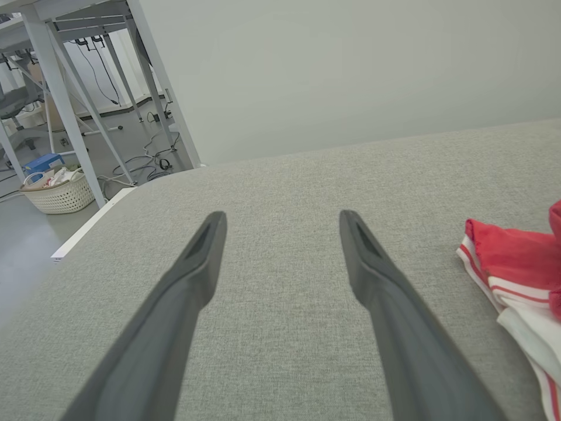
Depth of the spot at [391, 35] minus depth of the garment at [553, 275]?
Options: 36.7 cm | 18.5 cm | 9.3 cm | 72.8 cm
36.7 cm

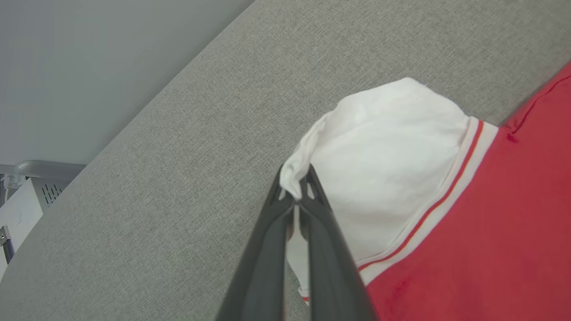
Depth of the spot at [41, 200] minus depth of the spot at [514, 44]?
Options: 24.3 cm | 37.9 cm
37.9 cm

